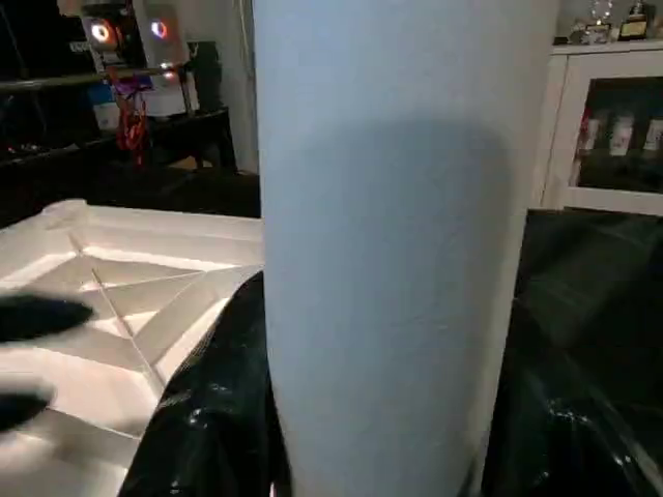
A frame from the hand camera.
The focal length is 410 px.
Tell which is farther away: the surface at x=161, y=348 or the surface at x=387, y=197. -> The surface at x=161, y=348 is farther.
